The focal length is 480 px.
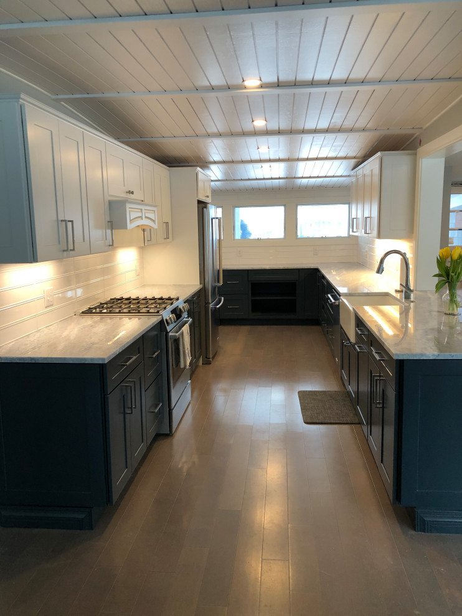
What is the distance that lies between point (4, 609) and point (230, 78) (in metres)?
3.07

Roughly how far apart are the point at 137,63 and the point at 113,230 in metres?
1.17

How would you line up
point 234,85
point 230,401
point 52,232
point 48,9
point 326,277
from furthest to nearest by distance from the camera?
point 326,277
point 230,401
point 234,85
point 52,232
point 48,9

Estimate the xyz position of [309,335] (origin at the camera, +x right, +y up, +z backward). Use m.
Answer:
(1.12, -0.39, -6.82)

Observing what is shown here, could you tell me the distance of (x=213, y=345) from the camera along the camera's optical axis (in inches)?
219

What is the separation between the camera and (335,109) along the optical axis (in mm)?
3764

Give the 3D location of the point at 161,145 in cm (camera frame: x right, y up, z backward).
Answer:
(-68, 160, -470)

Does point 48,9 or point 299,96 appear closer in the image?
point 48,9

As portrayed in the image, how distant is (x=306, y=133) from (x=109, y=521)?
142 inches

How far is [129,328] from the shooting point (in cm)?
294

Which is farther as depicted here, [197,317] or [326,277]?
[326,277]

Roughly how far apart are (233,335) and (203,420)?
3.14 m

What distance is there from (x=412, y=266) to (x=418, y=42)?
2268 millimetres

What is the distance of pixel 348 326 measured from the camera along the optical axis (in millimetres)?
3869

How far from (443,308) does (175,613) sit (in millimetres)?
2692

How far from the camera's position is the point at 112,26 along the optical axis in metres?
2.33

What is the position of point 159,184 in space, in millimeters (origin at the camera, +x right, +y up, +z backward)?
(-724, 1244, -4801)

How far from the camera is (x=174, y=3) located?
7.08 feet

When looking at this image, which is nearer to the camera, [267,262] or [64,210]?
[64,210]

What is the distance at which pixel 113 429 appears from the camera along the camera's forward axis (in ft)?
8.01

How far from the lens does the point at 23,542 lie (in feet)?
7.66

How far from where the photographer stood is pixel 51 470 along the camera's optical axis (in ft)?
7.95

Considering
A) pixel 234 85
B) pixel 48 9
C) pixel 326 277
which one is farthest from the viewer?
pixel 326 277
